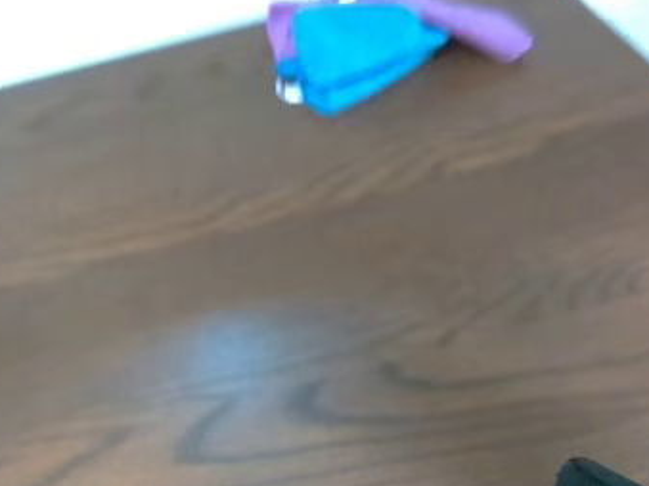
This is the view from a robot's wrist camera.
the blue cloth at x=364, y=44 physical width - 13.8 cm
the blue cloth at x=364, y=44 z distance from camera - 66.8 cm
